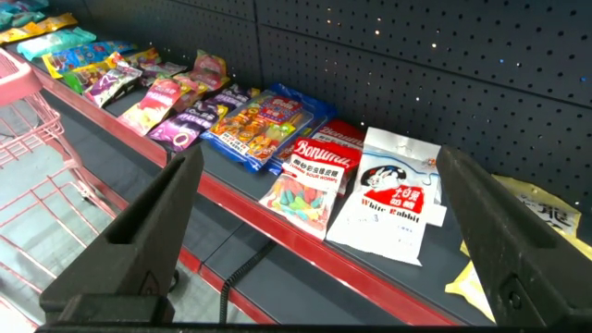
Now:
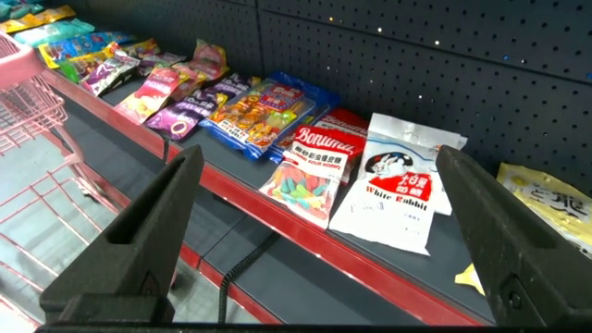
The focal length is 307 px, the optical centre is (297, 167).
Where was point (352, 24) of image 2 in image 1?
[349, 41]
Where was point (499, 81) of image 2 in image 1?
[488, 98]
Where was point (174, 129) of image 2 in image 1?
[176, 140]
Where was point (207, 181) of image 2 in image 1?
[208, 191]
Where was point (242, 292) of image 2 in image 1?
[243, 297]
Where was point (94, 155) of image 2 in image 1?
[93, 159]
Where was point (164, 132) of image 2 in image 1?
[166, 144]
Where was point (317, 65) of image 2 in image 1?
[315, 78]
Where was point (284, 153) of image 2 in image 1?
[283, 165]
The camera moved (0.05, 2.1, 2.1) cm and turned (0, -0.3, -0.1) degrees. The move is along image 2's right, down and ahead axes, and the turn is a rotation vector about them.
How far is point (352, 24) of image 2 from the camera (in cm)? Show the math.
In image 1: (349, 41)
Lens distortion: small
With the camera's turn undone = (349, 41) rotated by (0, 0.3, 0.1) degrees = (351, 41)
Disparity in y = 41 - 24 = 17 px
Pixels from centre = 41 - 167 = -126 px
Depth = (focal length * move down - pixels from centre * move ahead) / disparity = (307 * 2.1 - (-126) * 2.1) / 17 = (644.7 - (-264.6)) / 17 = 909.3 / 17 = 53.5 cm
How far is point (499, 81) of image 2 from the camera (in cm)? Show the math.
In image 1: (488, 98)
Lens distortion: small
With the camera's turn undone = (488, 98) rotated by (0, 0.3, 0.1) degrees = (490, 98)
Disparity in y = 98 - 81 = 17 px
Pixels from centre = 98 - 167 = -69 px
Depth = (focal length * move down - pixels from centre * move ahead) / disparity = (307 * 2.1 - (-69) * 2.1) / 17 = (644.7 - (-144.9)) / 17 = 789.6 / 17 = 46.4 cm
